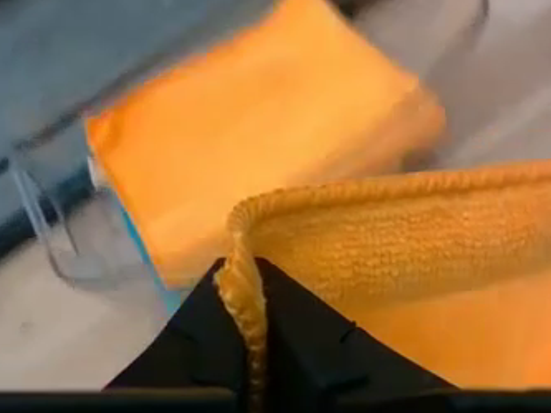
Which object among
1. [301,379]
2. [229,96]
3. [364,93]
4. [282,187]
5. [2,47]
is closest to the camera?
[301,379]

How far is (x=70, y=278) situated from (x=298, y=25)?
9.49 inches

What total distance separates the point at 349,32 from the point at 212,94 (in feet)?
0.320

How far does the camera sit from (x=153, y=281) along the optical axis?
1.165ft

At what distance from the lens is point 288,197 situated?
115 millimetres

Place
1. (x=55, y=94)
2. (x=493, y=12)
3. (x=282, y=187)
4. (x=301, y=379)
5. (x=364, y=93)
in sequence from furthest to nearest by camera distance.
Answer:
(x=55, y=94), (x=493, y=12), (x=364, y=93), (x=282, y=187), (x=301, y=379)

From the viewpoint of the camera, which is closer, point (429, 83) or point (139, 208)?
point (139, 208)

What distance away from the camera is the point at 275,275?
98 mm

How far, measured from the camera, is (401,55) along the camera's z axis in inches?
16.29

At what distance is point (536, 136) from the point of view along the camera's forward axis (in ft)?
1.156

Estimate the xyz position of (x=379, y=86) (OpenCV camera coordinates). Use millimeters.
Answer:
(59, -70, 323)

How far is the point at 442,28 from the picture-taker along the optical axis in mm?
418

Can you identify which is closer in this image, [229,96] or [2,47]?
[229,96]

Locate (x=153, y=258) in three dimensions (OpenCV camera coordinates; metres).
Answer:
(-0.068, 0.029, 0.292)

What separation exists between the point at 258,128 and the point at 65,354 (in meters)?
0.197

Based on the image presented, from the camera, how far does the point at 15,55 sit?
2102 mm

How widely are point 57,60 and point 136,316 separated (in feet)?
6.338

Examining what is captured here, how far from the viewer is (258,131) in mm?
337

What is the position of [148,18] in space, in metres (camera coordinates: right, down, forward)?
(-0.484, -0.716, 1.978)

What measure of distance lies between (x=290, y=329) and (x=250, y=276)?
0.021m

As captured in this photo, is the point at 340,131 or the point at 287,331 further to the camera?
the point at 340,131

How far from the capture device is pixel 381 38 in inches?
16.79

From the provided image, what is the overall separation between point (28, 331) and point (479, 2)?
1.340 feet
